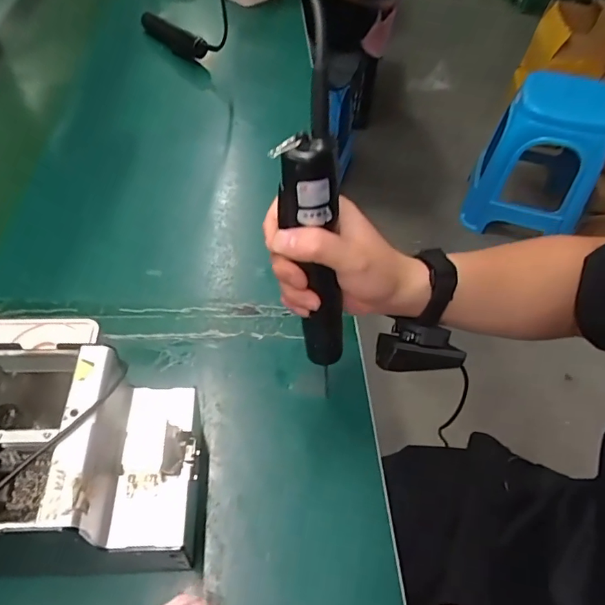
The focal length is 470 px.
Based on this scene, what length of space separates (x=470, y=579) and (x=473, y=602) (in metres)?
0.019

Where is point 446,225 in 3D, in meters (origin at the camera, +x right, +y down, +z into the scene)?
(0.522, -0.280, 1.716)

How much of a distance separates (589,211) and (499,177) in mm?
378

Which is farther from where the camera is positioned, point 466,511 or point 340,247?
point 466,511

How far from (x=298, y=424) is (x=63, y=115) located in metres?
0.781

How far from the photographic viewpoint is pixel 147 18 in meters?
0.913

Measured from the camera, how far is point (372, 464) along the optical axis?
49.7 cm

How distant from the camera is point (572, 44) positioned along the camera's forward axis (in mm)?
1764

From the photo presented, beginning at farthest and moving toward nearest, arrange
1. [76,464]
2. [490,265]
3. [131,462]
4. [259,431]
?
[259,431]
[490,265]
[131,462]
[76,464]

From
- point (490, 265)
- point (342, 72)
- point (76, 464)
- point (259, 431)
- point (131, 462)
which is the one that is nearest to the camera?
point (76, 464)

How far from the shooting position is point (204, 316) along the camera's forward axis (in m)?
0.531

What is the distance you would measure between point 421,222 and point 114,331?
55.61 inches

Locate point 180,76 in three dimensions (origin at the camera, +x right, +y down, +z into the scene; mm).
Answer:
(-229, -423, 863)

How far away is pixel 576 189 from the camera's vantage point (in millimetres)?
1523

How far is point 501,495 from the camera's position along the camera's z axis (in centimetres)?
50.0

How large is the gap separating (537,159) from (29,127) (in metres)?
1.669

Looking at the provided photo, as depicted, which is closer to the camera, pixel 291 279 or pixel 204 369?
pixel 291 279

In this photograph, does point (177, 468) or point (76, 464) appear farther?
point (177, 468)

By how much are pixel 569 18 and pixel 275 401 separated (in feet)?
7.402

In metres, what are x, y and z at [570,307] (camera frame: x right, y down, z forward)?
(0.241, 0.005, 0.427)

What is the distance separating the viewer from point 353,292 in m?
0.349

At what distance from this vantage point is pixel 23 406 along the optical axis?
0.364 meters

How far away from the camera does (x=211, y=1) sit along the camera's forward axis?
3.522ft
